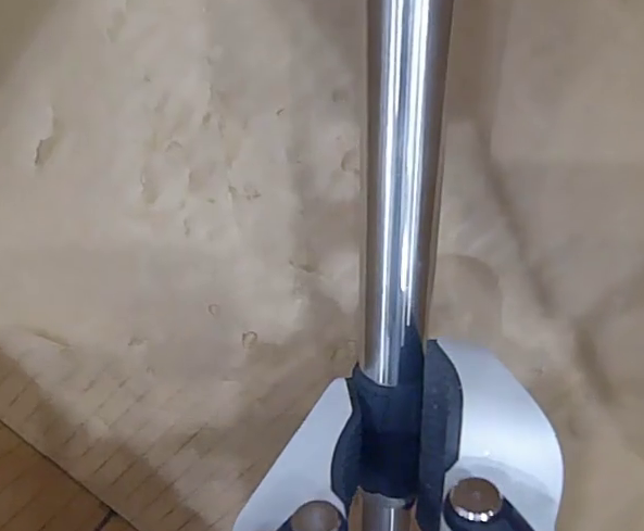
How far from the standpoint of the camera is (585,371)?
0.145 meters

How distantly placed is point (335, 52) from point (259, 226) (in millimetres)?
48

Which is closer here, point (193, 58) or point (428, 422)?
point (428, 422)

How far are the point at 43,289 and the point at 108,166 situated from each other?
4.1cm

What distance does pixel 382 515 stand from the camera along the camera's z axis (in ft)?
0.397

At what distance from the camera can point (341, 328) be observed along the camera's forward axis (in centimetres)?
15.2

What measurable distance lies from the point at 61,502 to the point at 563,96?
19.0cm

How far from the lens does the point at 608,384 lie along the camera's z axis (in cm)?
14.5

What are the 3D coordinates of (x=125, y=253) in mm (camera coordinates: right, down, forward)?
(-54, -1, 157)

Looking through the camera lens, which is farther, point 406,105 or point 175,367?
point 175,367

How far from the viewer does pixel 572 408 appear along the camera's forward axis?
5.81 inches

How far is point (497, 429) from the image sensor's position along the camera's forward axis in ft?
0.290

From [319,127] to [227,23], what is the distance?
3.2cm

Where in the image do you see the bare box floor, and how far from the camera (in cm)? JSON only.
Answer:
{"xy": [165, 165], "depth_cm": 15.0}

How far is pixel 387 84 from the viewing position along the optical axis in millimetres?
98

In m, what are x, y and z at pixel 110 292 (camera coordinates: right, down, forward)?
(-0.060, 0.009, 0.160)

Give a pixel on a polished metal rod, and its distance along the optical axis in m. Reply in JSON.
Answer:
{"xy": [406, 78], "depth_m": 0.097}

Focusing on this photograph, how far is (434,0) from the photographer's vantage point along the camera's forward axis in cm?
9.2
